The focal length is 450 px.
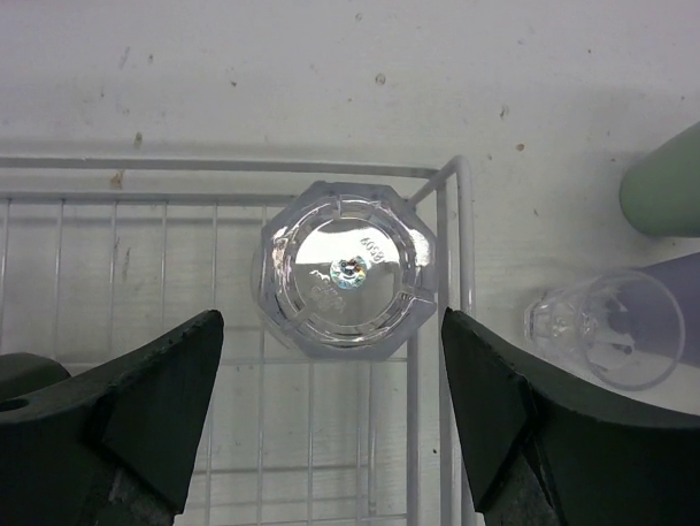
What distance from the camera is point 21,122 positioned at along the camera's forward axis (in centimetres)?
27.5

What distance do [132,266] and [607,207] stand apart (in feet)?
1.054

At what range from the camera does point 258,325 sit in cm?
28.0

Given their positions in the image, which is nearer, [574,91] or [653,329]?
[653,329]

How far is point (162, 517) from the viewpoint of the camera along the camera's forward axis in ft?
0.345

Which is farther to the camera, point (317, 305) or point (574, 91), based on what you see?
point (574, 91)

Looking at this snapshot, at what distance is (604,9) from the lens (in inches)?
13.08

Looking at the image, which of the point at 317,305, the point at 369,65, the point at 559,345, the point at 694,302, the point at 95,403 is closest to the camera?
the point at 95,403

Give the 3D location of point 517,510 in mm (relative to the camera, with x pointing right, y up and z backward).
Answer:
(30, -44, -78)

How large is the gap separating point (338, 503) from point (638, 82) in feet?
1.191

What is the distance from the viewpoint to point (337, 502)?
0.899 feet

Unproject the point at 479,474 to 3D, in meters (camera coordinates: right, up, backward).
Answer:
(0.030, -0.049, -0.102)

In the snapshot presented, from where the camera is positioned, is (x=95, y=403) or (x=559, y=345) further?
(x=559, y=345)

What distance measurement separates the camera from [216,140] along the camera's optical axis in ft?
0.945

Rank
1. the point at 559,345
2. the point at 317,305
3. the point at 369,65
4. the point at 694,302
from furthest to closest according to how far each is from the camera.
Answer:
the point at 369,65 > the point at 559,345 > the point at 694,302 > the point at 317,305

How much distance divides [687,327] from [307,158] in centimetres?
24.0

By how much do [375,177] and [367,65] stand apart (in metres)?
0.079

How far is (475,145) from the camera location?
1.012ft

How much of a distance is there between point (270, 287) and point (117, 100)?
0.211m

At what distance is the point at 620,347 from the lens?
0.279 m

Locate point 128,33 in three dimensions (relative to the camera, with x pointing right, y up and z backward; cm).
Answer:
(-14.3, 14.7, -28.8)

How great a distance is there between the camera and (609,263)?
31.1 cm

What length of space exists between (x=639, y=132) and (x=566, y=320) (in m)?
0.170
